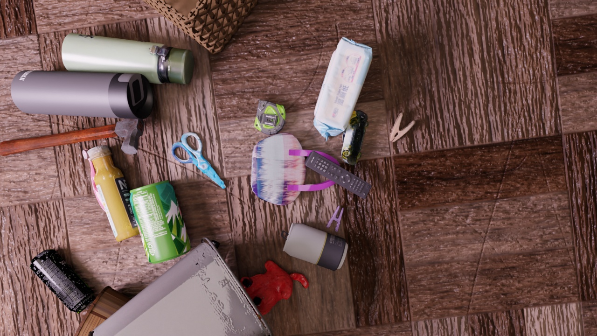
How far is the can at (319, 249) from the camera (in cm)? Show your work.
Edge pixels: (286, 236), (345, 257)
Physical size parallel to the image plane ≈ 12.0 cm
Size in pixels = √((345 − 286)² + (257 − 236)²) = 63 px
Focal length ≈ 430 px
Distance from the camera = focal length × physical size / size in pixels = 430 × 12.0 / 63 = 81.9 cm
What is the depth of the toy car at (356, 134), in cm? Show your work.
Edge pixels: (359, 110), (347, 163)
Physical size parallel to the image plane ≈ 10.6 cm
Size in pixels = √((359 − 347)² + (163 − 110)²) = 54 px
Distance from the camera = focal length × physical size / size in pixels = 430 × 10.6 / 54 = 84.4 cm
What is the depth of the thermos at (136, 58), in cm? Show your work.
Edge pixels: (61, 51), (194, 66)
Physical size parallel to the image plane ≈ 25.3 cm
Size in pixels = √((194 − 61)² + (66 − 51)²) = 134 px
Distance from the camera = focal length × physical size / size in pixels = 430 × 25.3 / 134 = 81.2 cm
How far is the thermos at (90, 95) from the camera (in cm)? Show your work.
Edge pixels: (10, 91), (153, 97)
Physical size parallel to the image plane ≈ 26.5 cm
Size in pixels = √((153 − 10)² + (97 − 91)²) = 143 px
Distance from the camera = focal length × physical size / size in pixels = 430 × 26.5 / 143 = 79.7 cm
